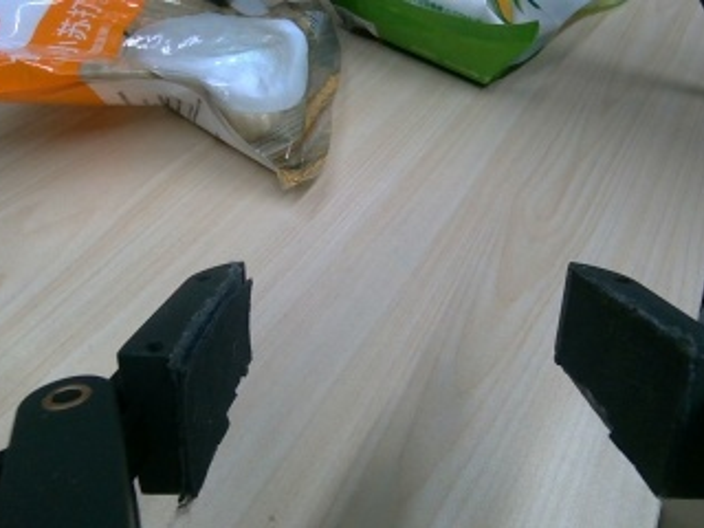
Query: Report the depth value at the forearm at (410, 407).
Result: This image doesn't seem to have a forearm in it.
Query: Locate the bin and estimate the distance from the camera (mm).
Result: I can't tell, because I don't see any bin.
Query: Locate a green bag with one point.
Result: (458, 27)
